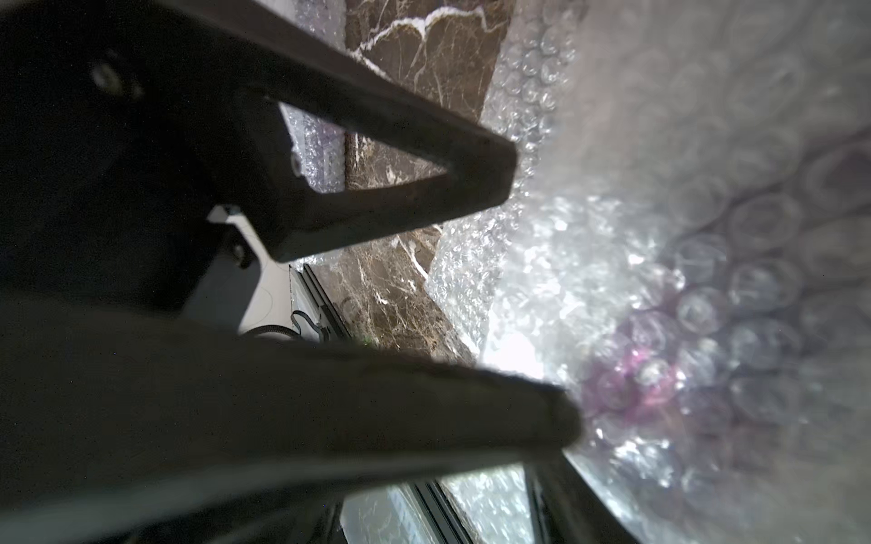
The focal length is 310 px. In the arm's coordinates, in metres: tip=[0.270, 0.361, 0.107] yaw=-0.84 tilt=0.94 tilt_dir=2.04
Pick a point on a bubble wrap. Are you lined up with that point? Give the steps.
Bubble wrap: pixel (682, 289)
Spot straight below the gripper: (588, 352)
Gap right in the image ≈ 0.031 m
Gap up in the image ≈ 0.038 m
Image right, in the arm's axes = (cos(yaw), sin(yaw)) = (cos(-0.84), sin(-0.84)) = (0.667, -0.745)
Image up, in the arm's axes = (-sin(yaw), cos(yaw)) = (0.745, 0.667)
Move = gap right · image right + gap up · image up = 0.031 · (0.667, -0.745) + 0.038 · (0.745, 0.667) = (0.049, 0.002) m
Target = tip + move = (0.270, 0.361) + (0.049, 0.002) = (0.319, 0.363) m
Length of the move = √(0.049² + 0.002²) = 0.049 m
Lined up (within 0.02 m)? 0.049 ≥ 0.02, so no
